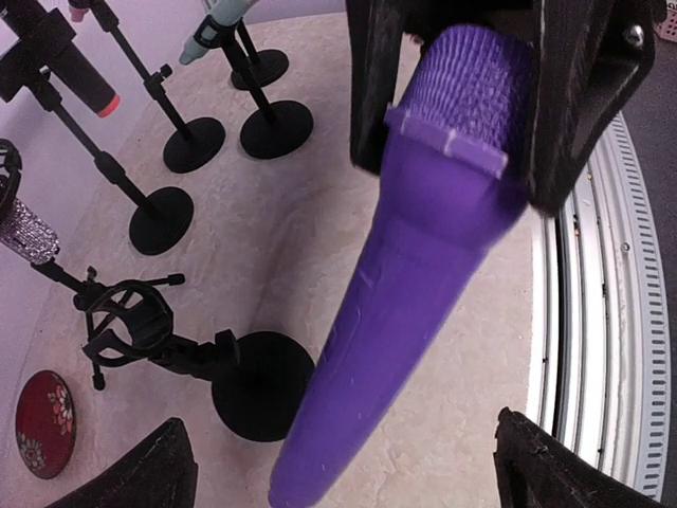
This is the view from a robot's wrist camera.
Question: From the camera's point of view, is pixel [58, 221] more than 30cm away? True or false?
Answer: True

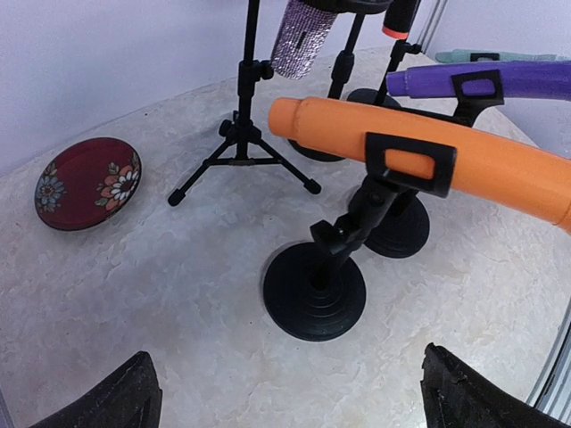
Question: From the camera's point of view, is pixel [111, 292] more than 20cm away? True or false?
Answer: True

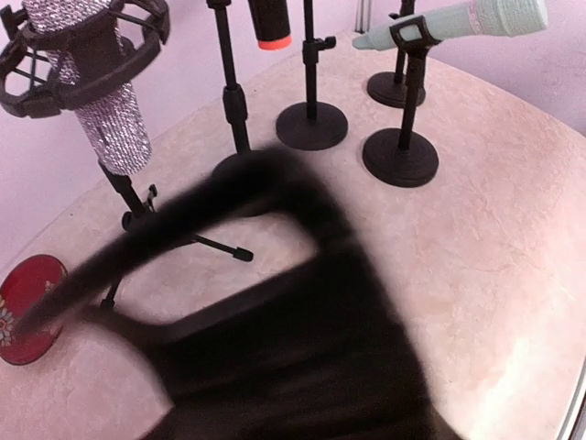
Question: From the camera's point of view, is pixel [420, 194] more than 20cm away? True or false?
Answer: True

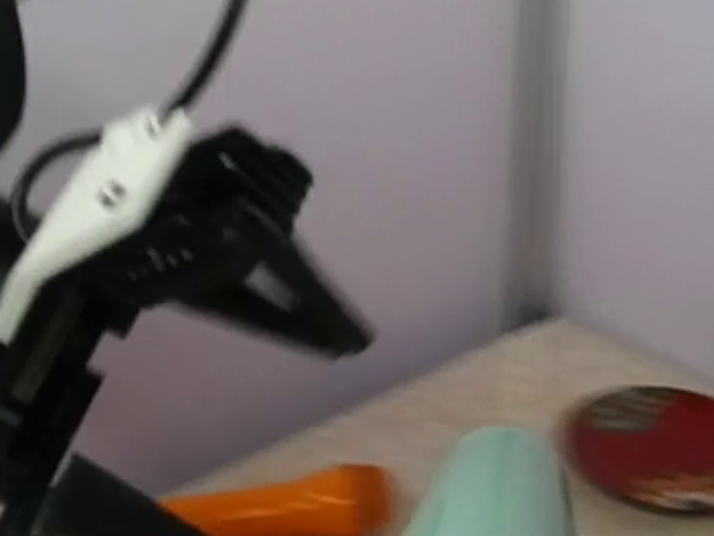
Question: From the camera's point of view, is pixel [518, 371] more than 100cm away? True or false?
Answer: False

